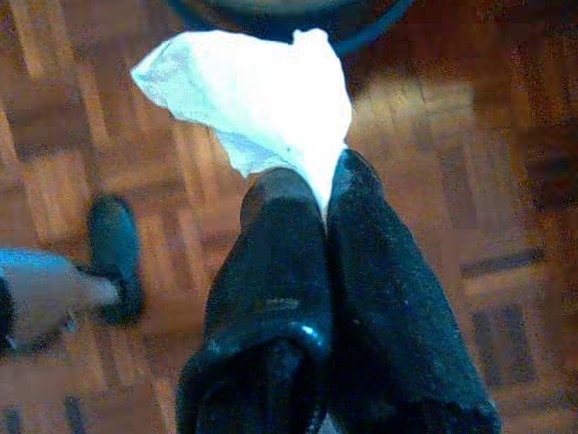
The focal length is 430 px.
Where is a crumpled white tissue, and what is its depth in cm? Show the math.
Position in the image: (251, 101)
Edge pixels: (165, 42), (345, 136)
Span in pixels = sqrt((345 - 165)^2 + (136 - 42)^2) = 203 px
True span: about 3.9 cm
Distance from the camera = focal length * true span / span in pixels = 430 * 3.9 / 203 = 8.3 cm
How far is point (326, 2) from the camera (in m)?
0.34
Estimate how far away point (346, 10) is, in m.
0.36
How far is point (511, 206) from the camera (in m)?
0.59
